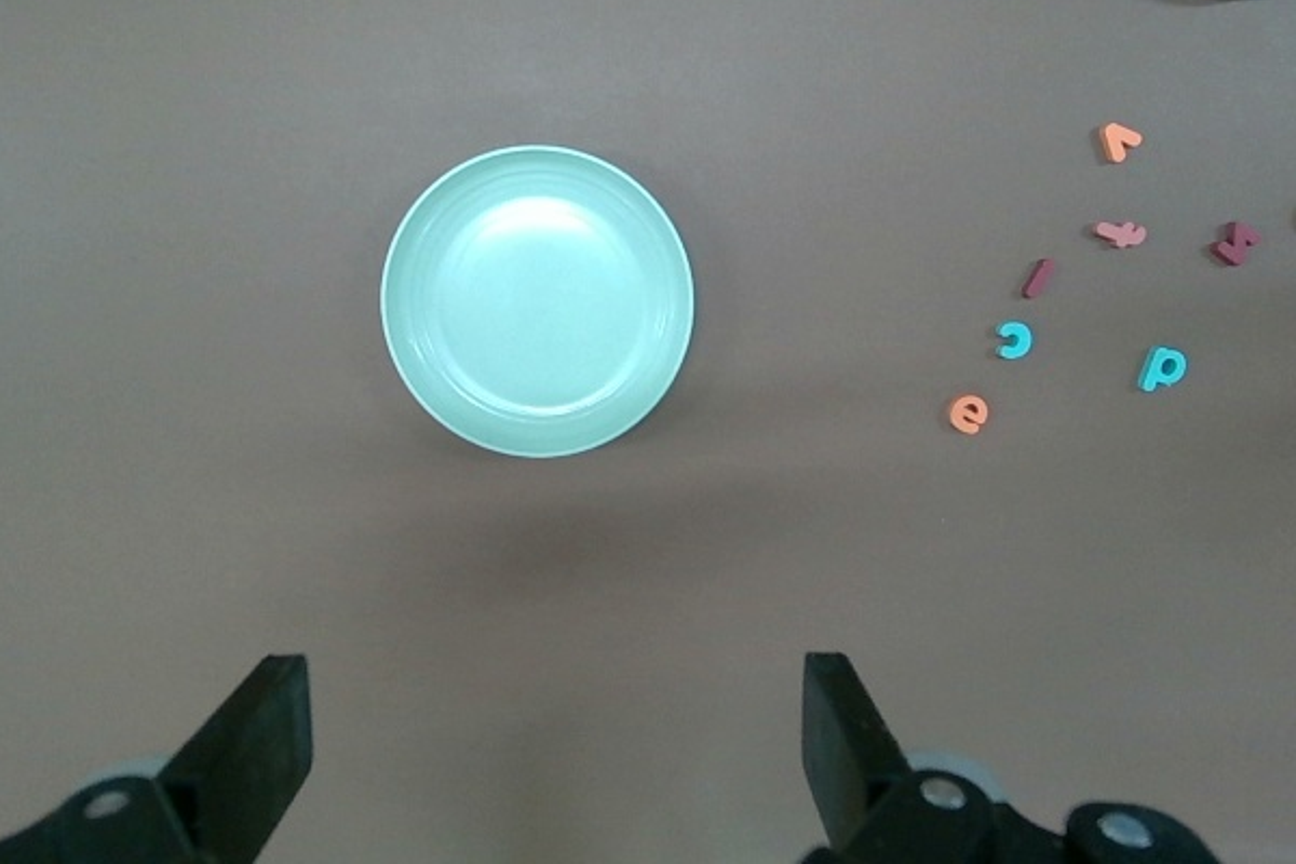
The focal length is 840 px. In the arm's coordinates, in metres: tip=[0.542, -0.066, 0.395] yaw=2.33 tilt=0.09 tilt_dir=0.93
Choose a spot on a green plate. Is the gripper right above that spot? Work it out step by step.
Green plate: pixel (534, 301)
Going straight down, the gripper lands at: (586, 344)
Error right in the image ≈ -0.033 m
Error up in the image ≈ 0.029 m
Image right, in the arm's axes = (cos(yaw), sin(yaw)) = (cos(2.33), sin(2.33)) = (-0.688, 0.725)
Image up, in the arm's axes = (-sin(yaw), cos(yaw)) = (-0.725, -0.688)
Move = error right × image right + error up × image up = -0.033 × (-0.688, 0.725) + 0.029 × (-0.725, -0.688) = (0.002, -0.044) m
Target = tip + move = (0.542, -0.066) + (0.002, -0.044) = (0.544, -0.110) m
Distance to move = √(0.002² + (-0.044)²) = 0.044 m
Lined up (within 0.02 m)? 0.044 ≥ 0.02, so no
